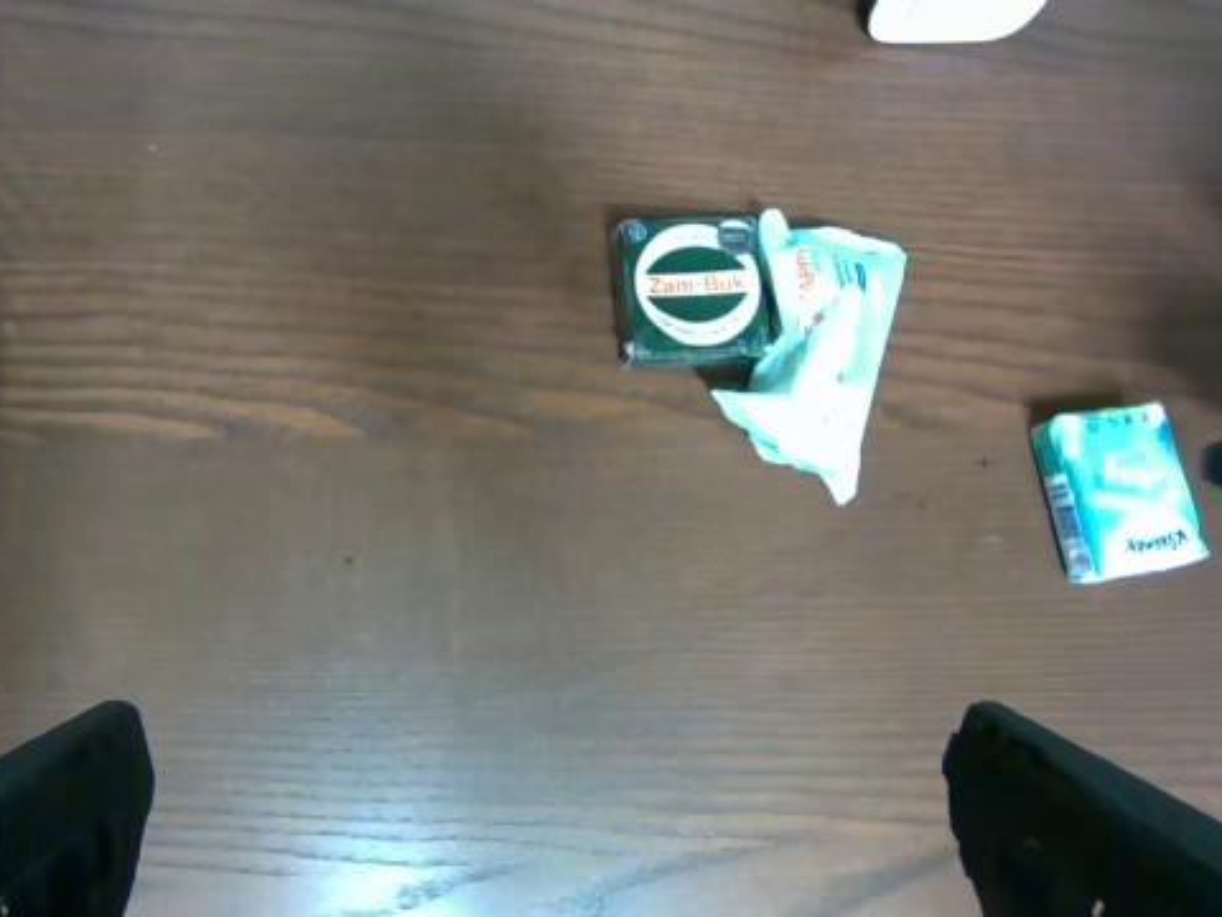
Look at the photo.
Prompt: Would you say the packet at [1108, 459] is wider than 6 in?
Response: No.

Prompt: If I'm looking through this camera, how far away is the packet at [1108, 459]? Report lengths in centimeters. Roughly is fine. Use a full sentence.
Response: The estimated depth of the packet at [1108, 459] from the camera is 37 cm.

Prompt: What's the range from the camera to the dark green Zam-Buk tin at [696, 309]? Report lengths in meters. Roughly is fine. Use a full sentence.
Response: From where the picture was taken, the dark green Zam-Buk tin at [696, 309] is about 0.36 m away.

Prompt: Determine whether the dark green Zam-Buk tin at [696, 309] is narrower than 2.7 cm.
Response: No.

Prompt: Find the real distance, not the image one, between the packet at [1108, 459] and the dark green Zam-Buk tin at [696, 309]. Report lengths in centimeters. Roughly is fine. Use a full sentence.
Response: From the packet at [1108, 459] to the dark green Zam-Buk tin at [696, 309] it is 20 cm.

